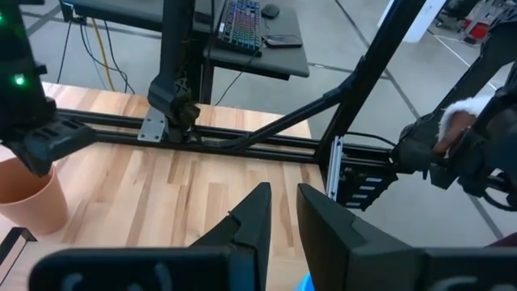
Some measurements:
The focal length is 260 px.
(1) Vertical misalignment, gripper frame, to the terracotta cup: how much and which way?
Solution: down: 138 millimeters
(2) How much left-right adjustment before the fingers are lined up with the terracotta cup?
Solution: left: 329 millimeters
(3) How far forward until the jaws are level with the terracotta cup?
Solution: approx. 217 millimeters
